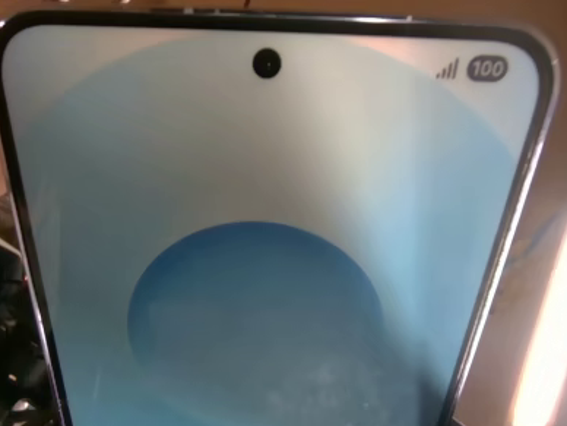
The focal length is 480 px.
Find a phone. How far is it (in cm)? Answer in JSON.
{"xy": [269, 163], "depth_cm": 6.3}
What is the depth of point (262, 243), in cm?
6.8
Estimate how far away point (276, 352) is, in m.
0.077
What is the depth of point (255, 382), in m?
0.080
